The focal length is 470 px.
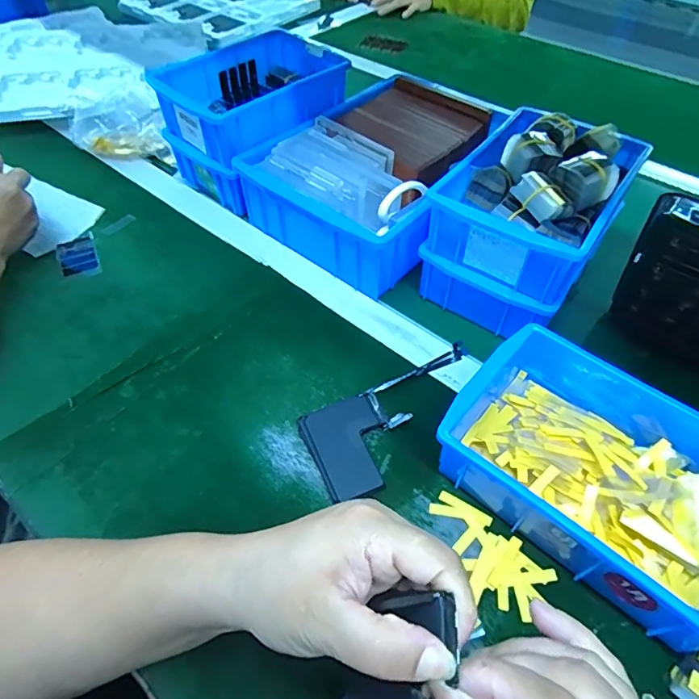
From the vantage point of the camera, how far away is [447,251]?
42.0 cm

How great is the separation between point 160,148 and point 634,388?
2.019 feet

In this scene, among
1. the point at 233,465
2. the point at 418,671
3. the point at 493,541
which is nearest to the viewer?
the point at 418,671

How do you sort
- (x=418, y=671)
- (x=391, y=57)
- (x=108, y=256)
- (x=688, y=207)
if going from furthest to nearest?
(x=391, y=57) → (x=108, y=256) → (x=688, y=207) → (x=418, y=671)

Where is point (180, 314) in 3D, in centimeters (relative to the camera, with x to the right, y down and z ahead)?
(-16.5, -3.4, 46.0)

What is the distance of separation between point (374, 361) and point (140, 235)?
326mm

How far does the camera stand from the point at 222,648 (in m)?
0.286

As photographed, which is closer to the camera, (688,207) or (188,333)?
(688,207)

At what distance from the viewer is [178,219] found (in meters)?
0.563

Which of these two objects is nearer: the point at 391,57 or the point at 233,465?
the point at 233,465

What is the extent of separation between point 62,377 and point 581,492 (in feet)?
1.404

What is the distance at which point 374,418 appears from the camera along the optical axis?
38.1cm

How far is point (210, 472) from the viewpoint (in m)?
0.364

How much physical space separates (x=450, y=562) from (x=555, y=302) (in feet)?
0.890

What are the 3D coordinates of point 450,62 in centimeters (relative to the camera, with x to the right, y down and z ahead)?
(18.4, -52.2, 85.6)

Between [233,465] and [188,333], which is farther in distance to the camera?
[188,333]

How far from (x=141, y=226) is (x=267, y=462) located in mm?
352

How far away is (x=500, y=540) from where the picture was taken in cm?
33.0

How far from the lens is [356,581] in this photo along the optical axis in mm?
197

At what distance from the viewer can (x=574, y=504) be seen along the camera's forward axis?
0.325 m

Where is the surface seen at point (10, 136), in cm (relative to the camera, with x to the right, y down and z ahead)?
(-47.4, -29.7, 65.7)

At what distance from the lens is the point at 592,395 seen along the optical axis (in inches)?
15.09

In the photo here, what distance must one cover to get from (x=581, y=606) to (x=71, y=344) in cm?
45.9
